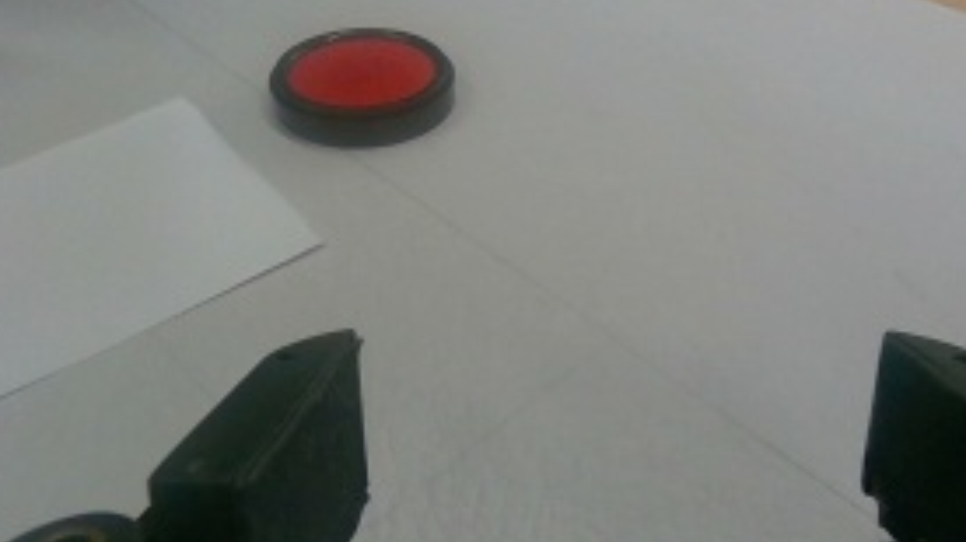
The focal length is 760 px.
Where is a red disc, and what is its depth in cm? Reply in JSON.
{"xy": [362, 71], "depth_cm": 29.0}
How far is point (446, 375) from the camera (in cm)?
20.3
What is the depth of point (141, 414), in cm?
19.1
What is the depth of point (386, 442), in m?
0.188
